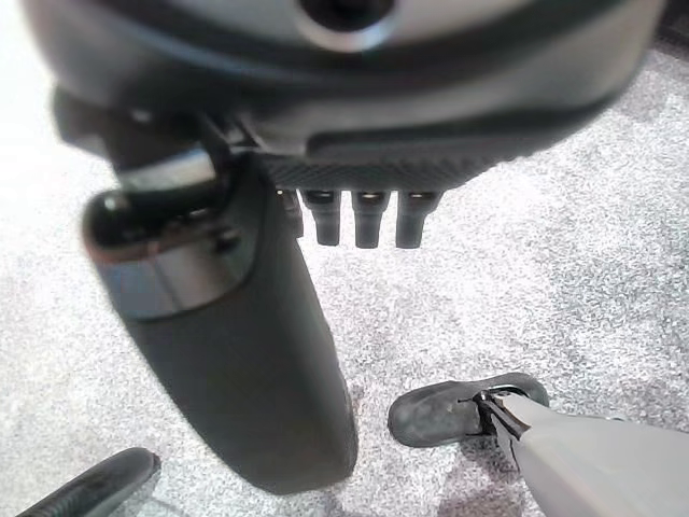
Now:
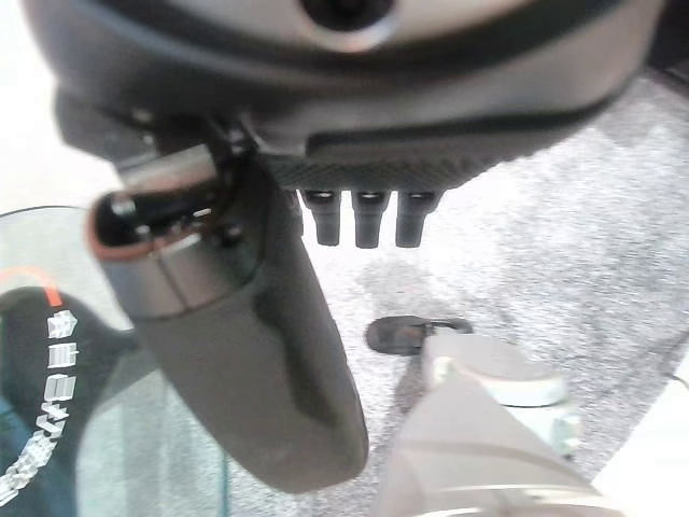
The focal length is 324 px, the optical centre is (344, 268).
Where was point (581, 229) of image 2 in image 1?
[628, 226]
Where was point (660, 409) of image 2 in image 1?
out of view
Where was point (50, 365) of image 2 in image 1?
out of view
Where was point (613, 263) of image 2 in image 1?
[677, 261]
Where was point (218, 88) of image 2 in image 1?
on the gripper
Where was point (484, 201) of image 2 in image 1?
[504, 212]
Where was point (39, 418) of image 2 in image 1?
out of view
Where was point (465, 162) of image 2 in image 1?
on the gripper
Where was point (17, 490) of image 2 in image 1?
out of view
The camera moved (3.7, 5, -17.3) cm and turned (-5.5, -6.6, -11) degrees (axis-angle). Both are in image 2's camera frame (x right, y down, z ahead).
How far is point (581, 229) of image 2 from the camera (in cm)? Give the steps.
Match in image 1: (628, 226)
Lens distortion: small
Corrected for the turn = (628, 226) rotated by (5.5, 6.6, 11) degrees = (712, 254)
Parallax in x = 712 - 581 = 131 px
Pixels from centre = 712 - 344 = 368 px
Depth = (focal length * move right - pixels from centre * move ahead) / parallax = (324 * 3.7 - 368 * (-17.3)) / 131 = (1198.8 - (-6366.4)) / 131 = 7565.2 / 131 = 57.7 cm
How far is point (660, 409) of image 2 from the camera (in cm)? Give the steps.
Match in image 1: out of view, so can't triangulate
Estimated depth ~ 53.0 cm
